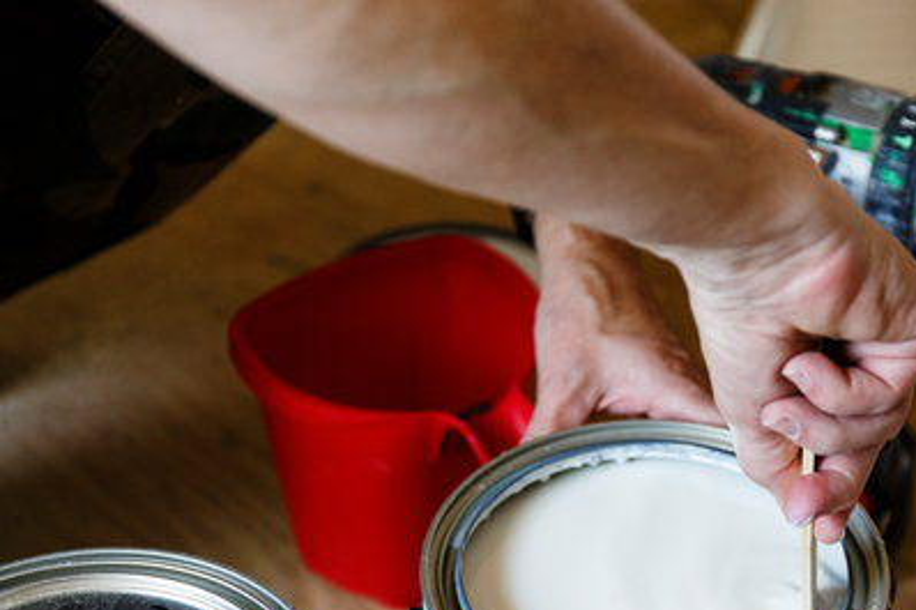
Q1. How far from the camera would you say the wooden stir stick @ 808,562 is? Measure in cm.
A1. 71.4 centimeters

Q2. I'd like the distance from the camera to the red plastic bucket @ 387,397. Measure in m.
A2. 0.982 meters

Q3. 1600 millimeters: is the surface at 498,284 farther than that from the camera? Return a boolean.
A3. false

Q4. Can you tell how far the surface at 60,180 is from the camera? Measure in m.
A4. 0.863 meters

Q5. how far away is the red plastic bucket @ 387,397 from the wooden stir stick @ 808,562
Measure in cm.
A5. 31.8 centimeters

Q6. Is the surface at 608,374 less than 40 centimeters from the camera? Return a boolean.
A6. false

